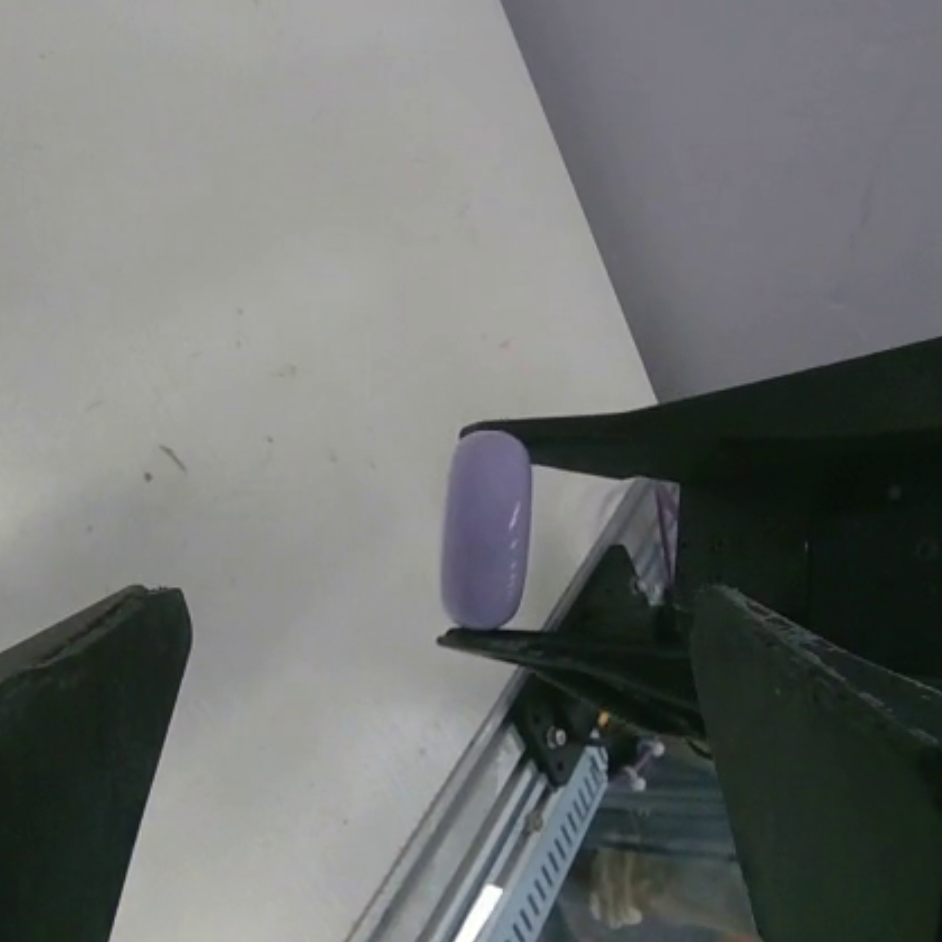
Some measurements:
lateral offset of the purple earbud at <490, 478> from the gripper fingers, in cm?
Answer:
right: 1.3
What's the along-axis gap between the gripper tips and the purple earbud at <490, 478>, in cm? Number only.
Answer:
5.1
